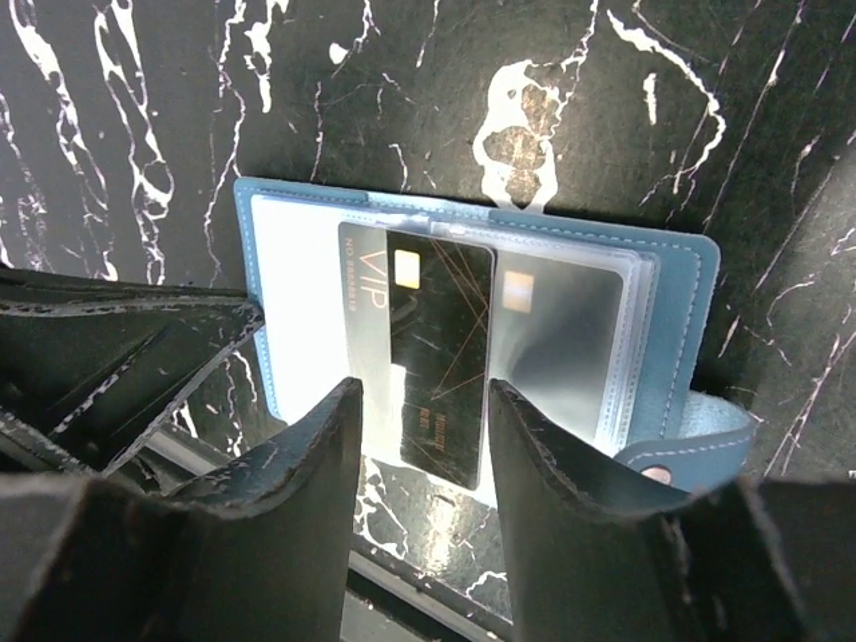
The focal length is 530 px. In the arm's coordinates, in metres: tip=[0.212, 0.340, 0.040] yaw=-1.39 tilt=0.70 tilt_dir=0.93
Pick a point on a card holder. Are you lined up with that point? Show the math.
Card holder: at (690, 435)
Spot straight below the gripper: (455, 370)
Offset right in the image ≈ 0.068 m
Offset up in the image ≈ -0.005 m
Image right, in the arm's axes = (cos(yaw), sin(yaw)) = (cos(-1.39), sin(-1.39)) = (0.180, -0.984)
Image up, in the arm's axes = (-sin(yaw), cos(yaw)) = (0.984, 0.180)
Move = offset right × image right + offset up × image up = 0.068 × (0.180, -0.984) + (-0.005) × (0.984, 0.180) = (0.007, -0.068) m
New position = tip + move = (0.212, 0.340) + (0.007, -0.068) = (0.219, 0.272) m
Distance to move = √(0.007² + (-0.068)²) = 0.068 m
Lined up (within 0.02 m)? 0.068 ≥ 0.02, so no
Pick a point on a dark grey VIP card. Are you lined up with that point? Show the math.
Dark grey VIP card: at (442, 280)
Spot straight below the gripper: (455, 370)
Offset right in the image ≈ -0.004 m
Offset up in the image ≈ 0.029 m
Image right, in the arm's axes = (cos(yaw), sin(yaw)) = (cos(-1.39), sin(-1.39)) = (0.180, -0.984)
Image up, in the arm's axes = (-sin(yaw), cos(yaw)) = (0.984, 0.180)
Move = offset right × image right + offset up × image up = -0.004 × (0.180, -0.984) + 0.029 × (0.984, 0.180) = (0.028, 0.009) m
New position = tip + move = (0.212, 0.340) + (0.028, 0.009) = (0.240, 0.349) m
Distance to move = √(0.028² + 0.009²) = 0.029 m
Lined up (within 0.02 m)? 0.029 ≥ 0.02, so no
